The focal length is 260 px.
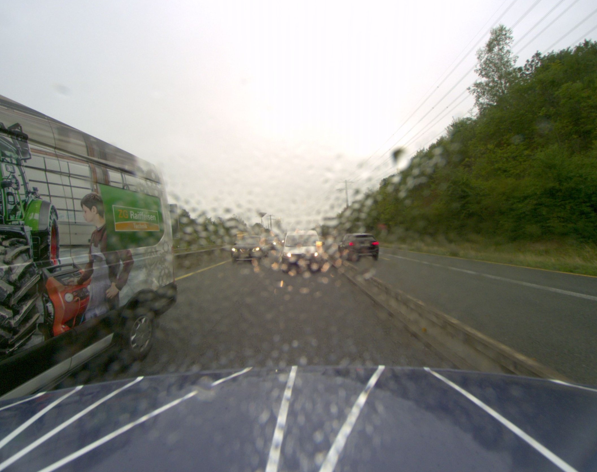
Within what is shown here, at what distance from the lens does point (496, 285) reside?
7785mm

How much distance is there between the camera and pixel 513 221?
50.0 ft

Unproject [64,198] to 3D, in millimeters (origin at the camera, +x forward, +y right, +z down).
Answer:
(2314, -2131, -337)

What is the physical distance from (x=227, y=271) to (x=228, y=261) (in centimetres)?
565

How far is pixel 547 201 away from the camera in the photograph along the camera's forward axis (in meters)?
13.1

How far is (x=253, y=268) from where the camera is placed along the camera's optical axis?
13.5m

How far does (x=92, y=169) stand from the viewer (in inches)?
107

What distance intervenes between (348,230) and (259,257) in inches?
2217

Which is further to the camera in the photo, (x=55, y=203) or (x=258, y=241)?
(x=258, y=241)

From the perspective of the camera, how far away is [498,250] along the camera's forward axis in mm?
15768

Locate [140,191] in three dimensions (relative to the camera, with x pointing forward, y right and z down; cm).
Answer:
(347, -215, -60)

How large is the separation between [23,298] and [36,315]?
196 millimetres

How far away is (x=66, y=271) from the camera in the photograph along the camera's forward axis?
7.43 feet

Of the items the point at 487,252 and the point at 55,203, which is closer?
the point at 55,203

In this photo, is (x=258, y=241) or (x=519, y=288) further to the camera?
(x=258, y=241)

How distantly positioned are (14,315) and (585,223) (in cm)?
1796

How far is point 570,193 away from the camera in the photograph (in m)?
12.3

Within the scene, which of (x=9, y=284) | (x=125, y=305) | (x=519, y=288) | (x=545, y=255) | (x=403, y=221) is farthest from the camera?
(x=403, y=221)

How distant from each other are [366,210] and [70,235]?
50.9 metres

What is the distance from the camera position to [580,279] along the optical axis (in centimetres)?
837

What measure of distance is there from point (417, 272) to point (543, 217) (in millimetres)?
8862

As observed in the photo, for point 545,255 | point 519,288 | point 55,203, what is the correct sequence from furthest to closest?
point 545,255, point 519,288, point 55,203

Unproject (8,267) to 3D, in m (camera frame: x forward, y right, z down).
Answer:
(1.80, -2.06, 0.22)
